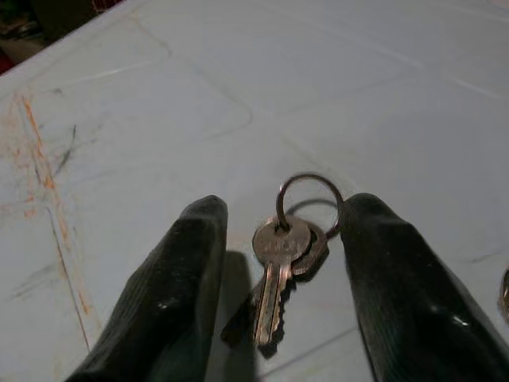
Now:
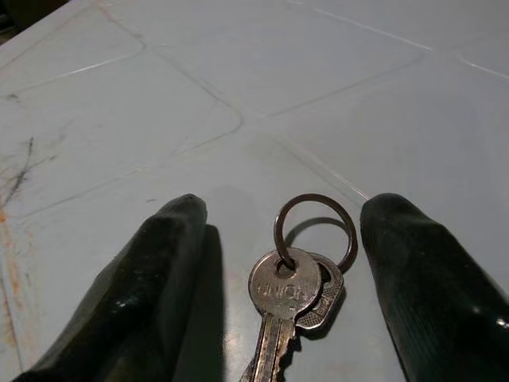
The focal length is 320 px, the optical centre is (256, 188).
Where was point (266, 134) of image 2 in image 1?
[272, 129]
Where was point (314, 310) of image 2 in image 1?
[305, 259]
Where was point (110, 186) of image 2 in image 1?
[140, 165]
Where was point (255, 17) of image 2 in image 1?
[269, 29]
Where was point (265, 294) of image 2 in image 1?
[266, 248]
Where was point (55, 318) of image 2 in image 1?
[97, 259]
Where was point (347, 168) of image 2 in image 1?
[340, 157]
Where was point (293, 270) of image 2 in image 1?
[288, 231]
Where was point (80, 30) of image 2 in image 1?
[114, 37]
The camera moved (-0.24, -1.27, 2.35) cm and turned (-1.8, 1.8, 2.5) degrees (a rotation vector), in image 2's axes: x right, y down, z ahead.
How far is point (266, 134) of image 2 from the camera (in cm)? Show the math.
Match in image 1: (272, 129)
Lens distortion: small
With the camera's turn undone = (272, 129) rotated by (1.8, -1.8, -2.5) degrees = (259, 118)
Parallax in y = 118 − 134 = -16 px
Pixels from centre = 118 − 188 = -70 px
Depth = (focal length × move down − pixels from centre × move ahead) / parallax = (320 × (-1.27) − (-70) × 2.35) / (-16) = (-406.4 − (-164.5)) / (-16) = -241.9 / (-16) = 15.1 cm
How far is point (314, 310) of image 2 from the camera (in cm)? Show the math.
Match in image 1: (305, 259)
Lens distortion: small
With the camera's turn undone = (305, 259) rotated by (1.8, -1.8, -2.5) degrees = (297, 246)
Parallax in y = 246 − 310 = -64 px
Pixels from centre = 246 − 188 = 58 px
Depth = (focal length × move down − pixels from centre × move ahead) / parallax = (320 × (-1.27) − 58 × 2.35) / (-64) = (-406.4 − 136.3) / (-64) = -542.7 / (-64) = 8.5 cm
